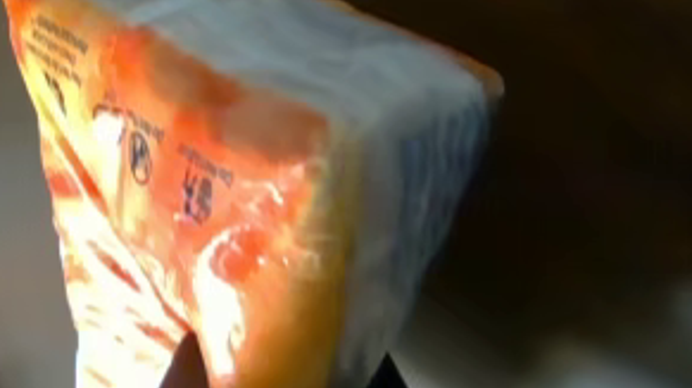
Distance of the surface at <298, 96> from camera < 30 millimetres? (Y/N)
N
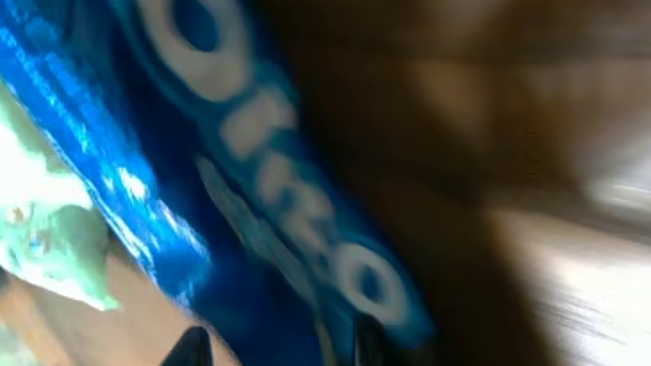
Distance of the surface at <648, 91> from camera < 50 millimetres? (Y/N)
N
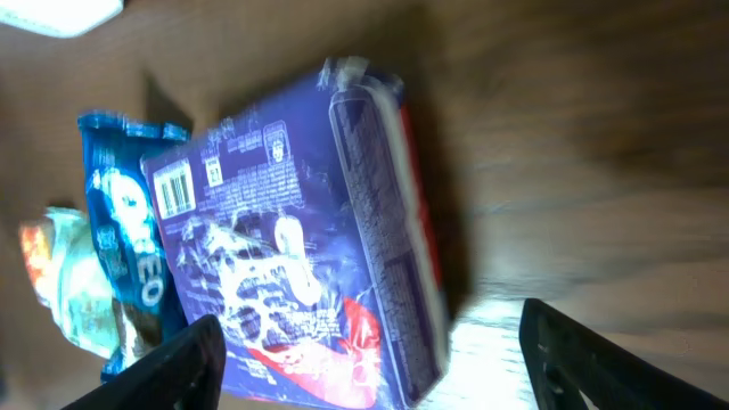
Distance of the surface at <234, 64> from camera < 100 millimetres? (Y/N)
N
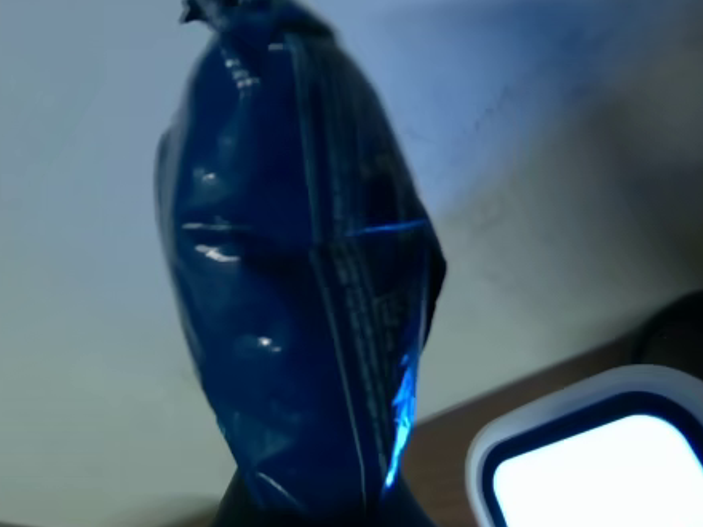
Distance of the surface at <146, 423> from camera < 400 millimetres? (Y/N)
Y
